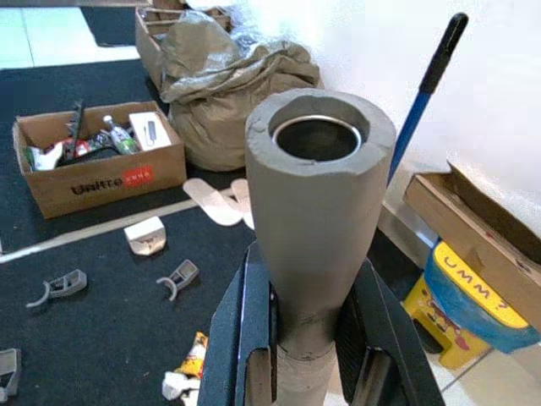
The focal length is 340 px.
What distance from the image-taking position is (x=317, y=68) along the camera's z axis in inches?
48.32

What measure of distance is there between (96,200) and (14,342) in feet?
1.47

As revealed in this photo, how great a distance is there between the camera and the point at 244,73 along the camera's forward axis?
1.07 meters

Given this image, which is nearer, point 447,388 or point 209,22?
point 447,388

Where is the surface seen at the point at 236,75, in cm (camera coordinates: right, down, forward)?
(-10.5, -38.2, 108.1)

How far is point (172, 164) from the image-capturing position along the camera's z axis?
1.15 metres

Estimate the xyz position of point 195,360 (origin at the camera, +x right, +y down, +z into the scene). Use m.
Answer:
(-0.166, 0.367, 0.766)

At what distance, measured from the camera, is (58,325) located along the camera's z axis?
0.82 m

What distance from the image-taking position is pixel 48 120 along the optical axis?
113.9 centimetres

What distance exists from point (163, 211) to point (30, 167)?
0.39 metres

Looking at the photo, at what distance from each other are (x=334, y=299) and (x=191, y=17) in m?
1.24

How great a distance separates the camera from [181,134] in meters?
1.20

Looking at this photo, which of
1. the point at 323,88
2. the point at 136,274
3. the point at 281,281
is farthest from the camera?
the point at 323,88

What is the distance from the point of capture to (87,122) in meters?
1.20

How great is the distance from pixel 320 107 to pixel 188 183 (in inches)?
46.70

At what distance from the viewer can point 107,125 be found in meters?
1.23

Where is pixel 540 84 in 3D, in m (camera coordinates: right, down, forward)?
(0.565, -0.235, 0.713)

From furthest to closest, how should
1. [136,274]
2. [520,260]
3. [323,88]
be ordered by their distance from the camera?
1. [323,88]
2. [136,274]
3. [520,260]

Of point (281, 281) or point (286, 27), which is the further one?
point (286, 27)

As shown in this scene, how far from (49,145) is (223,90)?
0.64m

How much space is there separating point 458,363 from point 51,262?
109.6 cm

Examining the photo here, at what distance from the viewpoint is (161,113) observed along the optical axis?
4.131ft
